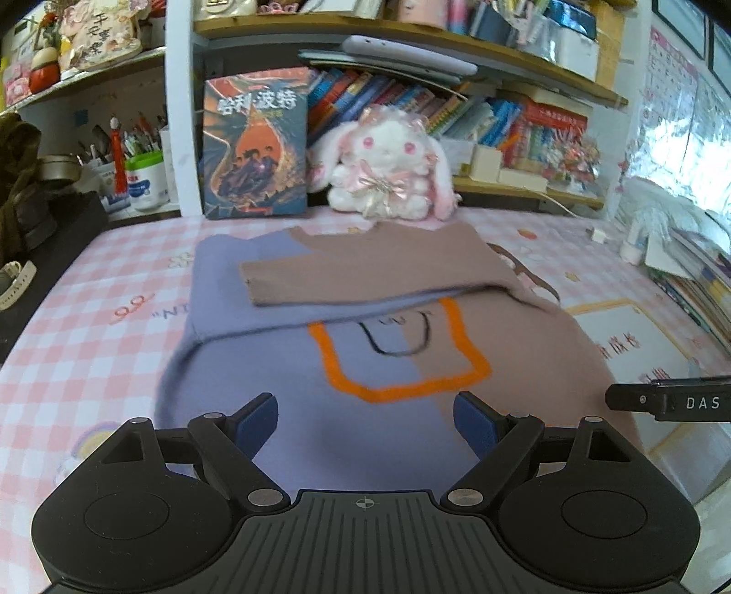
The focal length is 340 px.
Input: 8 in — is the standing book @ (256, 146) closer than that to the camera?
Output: No
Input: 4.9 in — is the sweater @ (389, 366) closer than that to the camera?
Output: No
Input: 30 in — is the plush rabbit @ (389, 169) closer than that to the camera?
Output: Yes
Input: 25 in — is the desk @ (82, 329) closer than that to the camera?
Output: Yes
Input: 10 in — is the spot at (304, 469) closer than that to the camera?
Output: Yes
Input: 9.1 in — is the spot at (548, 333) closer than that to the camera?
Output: No
